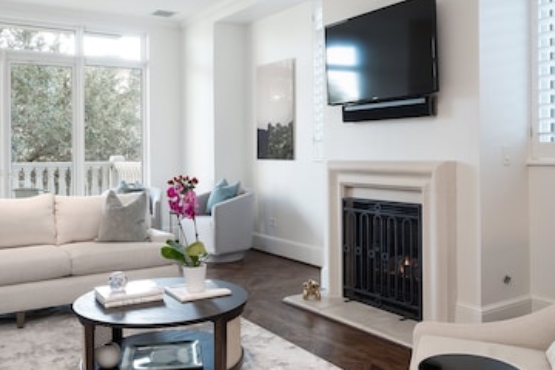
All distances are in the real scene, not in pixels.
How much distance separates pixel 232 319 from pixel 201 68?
4754 mm

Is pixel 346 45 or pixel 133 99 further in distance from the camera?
pixel 133 99

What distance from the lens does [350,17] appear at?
4.30 m

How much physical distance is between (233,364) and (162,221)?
417cm

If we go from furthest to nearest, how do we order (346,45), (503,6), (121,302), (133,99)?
1. (133,99)
2. (346,45)
3. (503,6)
4. (121,302)

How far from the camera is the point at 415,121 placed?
12.7 ft

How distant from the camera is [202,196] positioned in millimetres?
6347

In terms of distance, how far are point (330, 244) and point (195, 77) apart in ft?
11.9

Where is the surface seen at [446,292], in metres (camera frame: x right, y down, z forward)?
(1.09, 0.69, 3.62)

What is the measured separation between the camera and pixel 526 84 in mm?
3671

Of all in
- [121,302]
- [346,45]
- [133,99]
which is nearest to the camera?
[121,302]

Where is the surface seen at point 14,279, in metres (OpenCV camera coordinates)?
(-1.84, 0.66, 3.86)

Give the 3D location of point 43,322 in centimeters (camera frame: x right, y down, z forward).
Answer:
(-166, 98, 394)

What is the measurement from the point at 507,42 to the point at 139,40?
517cm

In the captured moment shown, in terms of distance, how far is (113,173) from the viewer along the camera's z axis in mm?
7185

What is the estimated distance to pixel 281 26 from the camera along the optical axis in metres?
6.21

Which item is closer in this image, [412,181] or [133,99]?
[412,181]

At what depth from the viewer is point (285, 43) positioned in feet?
20.1

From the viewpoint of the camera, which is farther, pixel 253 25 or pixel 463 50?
pixel 253 25

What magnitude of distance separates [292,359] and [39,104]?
16.3 ft

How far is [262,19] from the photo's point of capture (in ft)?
21.4

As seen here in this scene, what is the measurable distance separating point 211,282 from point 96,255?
1.36 m

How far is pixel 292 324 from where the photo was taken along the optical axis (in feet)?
12.7
